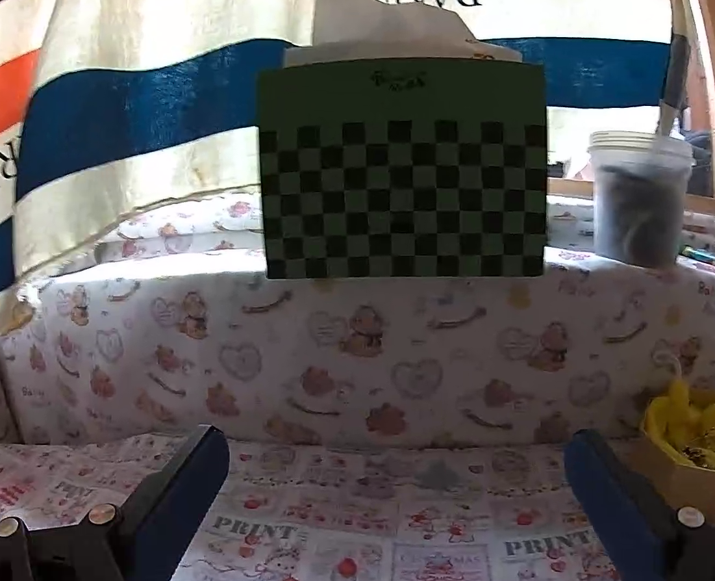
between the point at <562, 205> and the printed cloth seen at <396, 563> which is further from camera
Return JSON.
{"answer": "point at <562, 205>"}

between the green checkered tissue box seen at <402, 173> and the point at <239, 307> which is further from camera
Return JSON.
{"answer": "point at <239, 307>"}

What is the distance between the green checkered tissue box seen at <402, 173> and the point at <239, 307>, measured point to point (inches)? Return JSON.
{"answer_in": 5.8}

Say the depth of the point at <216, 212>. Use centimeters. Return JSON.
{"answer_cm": 37.6}

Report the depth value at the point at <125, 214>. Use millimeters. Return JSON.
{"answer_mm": 238}

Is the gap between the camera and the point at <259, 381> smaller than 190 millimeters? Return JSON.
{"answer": false}

